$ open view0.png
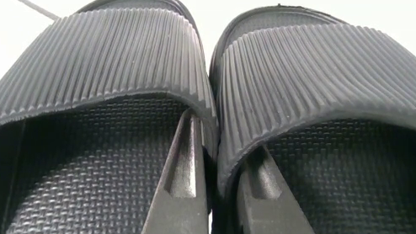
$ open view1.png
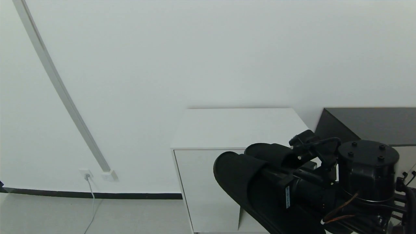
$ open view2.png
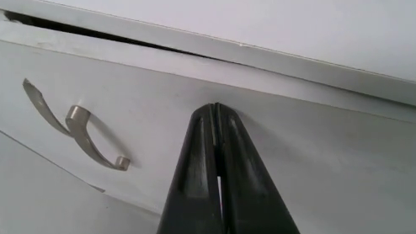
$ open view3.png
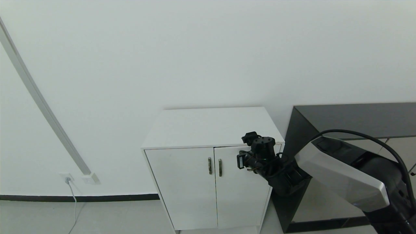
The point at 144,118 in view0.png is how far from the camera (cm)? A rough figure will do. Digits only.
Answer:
16
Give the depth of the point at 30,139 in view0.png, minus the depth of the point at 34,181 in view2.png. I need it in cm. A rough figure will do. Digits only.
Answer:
-84
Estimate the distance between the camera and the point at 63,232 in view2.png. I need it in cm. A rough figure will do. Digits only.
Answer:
88
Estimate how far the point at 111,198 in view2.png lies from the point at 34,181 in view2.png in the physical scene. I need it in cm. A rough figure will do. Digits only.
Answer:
32
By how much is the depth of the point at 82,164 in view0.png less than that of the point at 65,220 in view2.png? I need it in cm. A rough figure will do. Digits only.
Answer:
76
